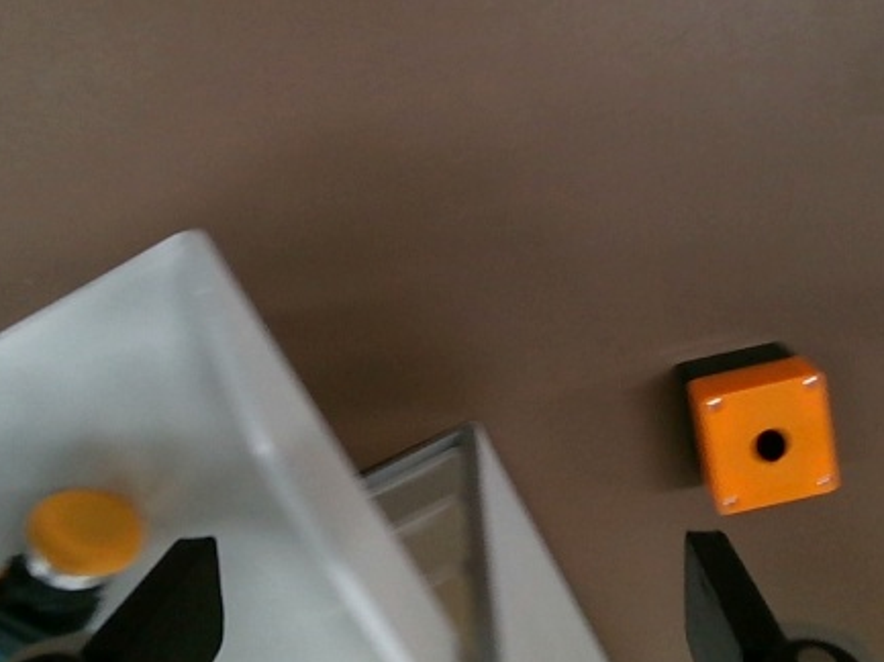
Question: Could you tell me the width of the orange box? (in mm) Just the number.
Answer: 79

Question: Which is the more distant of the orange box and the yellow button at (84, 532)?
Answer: orange box

